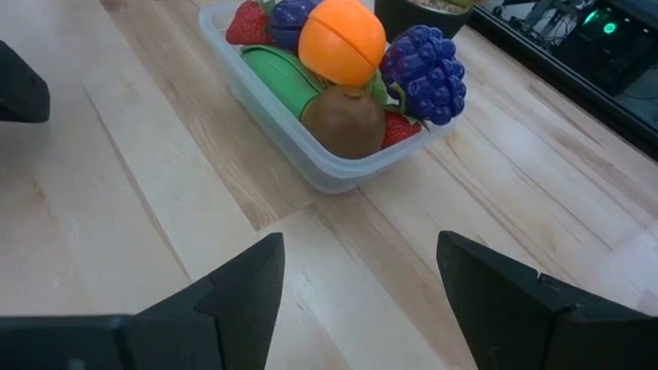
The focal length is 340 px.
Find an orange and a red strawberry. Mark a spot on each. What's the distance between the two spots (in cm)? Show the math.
Orange: at (343, 37), depth ≈ 18.7 cm
Red strawberry: at (401, 128), depth ≈ 20.9 cm
Gap in the image plane ≈ 6.0 cm
Depth gap = 20.9 - 18.7 = 2.2 cm
Straight-line distance = sqrt(gap in the image plane^2 + depth gap^2) = sqrt(6.0^2 + 2.2^2) = 6.4 cm
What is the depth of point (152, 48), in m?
0.277
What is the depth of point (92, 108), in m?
0.227
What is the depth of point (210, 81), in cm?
26.9
